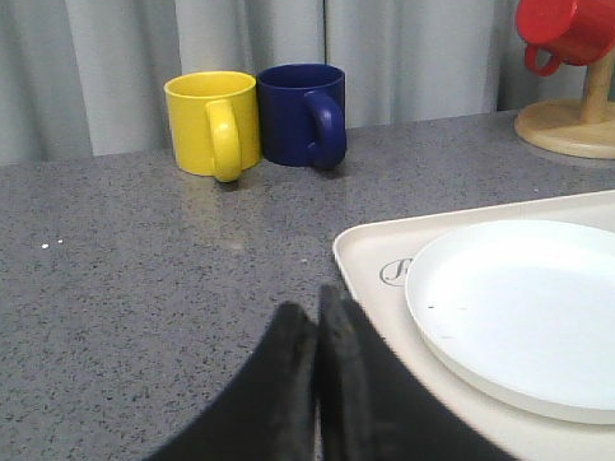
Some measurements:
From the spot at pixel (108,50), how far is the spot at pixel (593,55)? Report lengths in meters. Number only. 0.46
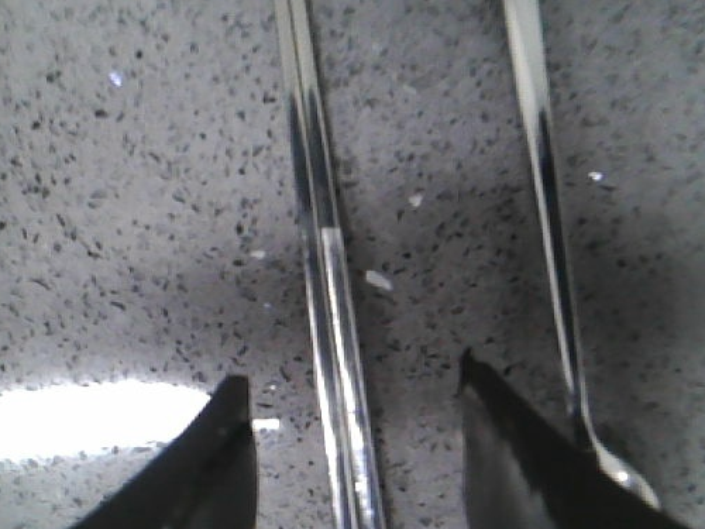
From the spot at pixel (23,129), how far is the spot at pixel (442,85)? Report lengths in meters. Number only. 0.10
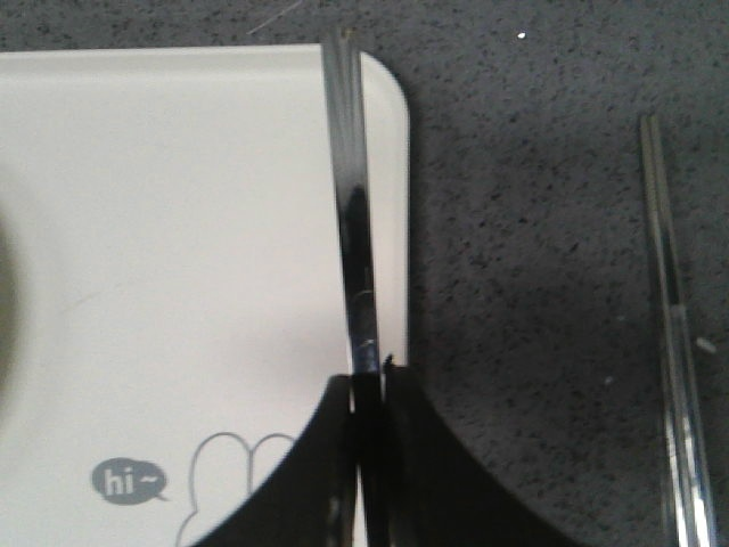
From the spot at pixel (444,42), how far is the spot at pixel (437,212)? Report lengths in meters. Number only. 0.07
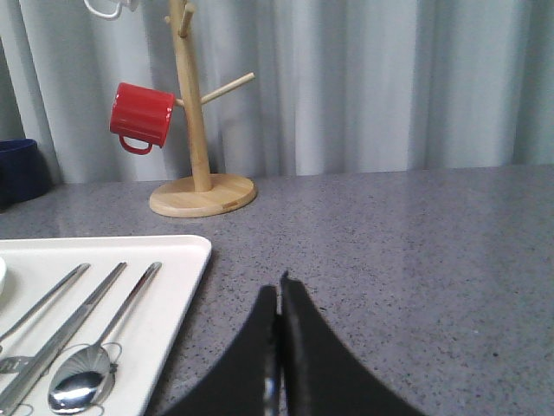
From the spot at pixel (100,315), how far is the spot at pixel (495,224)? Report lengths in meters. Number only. 0.41
